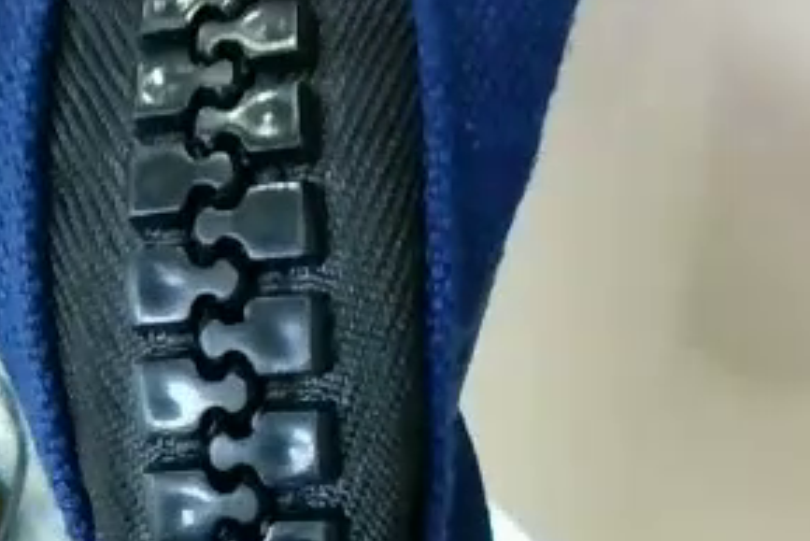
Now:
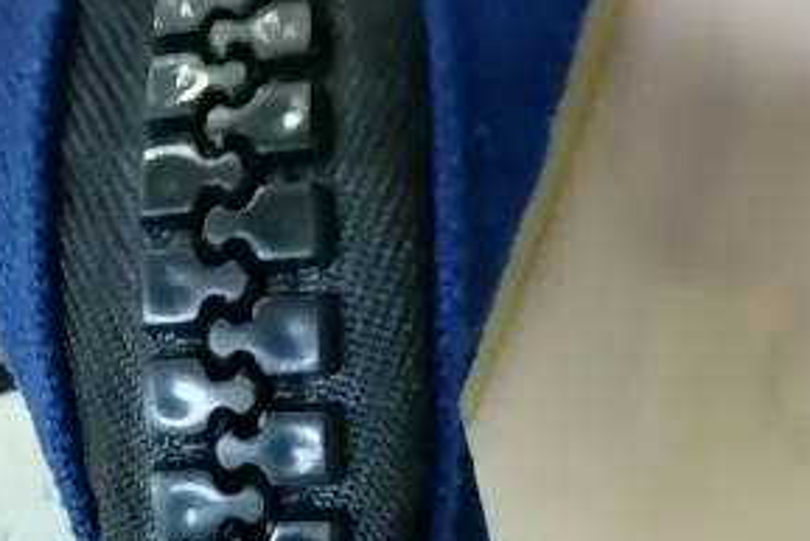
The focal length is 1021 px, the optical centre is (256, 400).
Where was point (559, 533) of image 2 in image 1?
hidden
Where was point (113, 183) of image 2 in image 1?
on the gripper
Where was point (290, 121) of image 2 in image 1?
moved
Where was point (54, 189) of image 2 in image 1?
on the gripper
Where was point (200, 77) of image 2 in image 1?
moved
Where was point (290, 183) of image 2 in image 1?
moved
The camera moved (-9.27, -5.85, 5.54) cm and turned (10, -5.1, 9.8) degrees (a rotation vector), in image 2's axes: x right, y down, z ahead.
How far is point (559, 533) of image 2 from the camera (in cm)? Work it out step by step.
Same point in image 1: hidden, so can't triangulate
Depth ≈ 35.2 cm
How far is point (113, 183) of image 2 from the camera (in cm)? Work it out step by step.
Same point in image 1: it moves with the camera, so can't triangulate
Depth ≈ 6.6 cm
